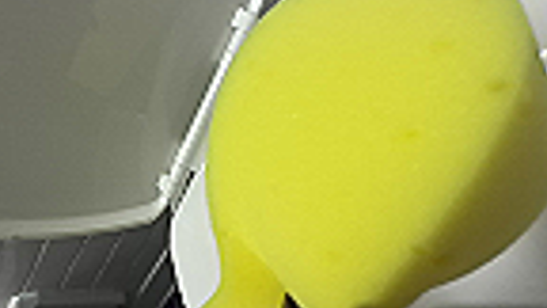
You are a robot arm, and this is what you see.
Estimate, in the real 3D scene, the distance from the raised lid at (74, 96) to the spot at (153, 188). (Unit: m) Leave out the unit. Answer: 0.129
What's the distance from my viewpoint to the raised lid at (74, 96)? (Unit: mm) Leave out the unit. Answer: 291
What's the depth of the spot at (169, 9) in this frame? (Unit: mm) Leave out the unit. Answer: 301
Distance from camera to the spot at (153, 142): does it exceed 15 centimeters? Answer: Yep.
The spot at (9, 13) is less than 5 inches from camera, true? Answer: Nope.
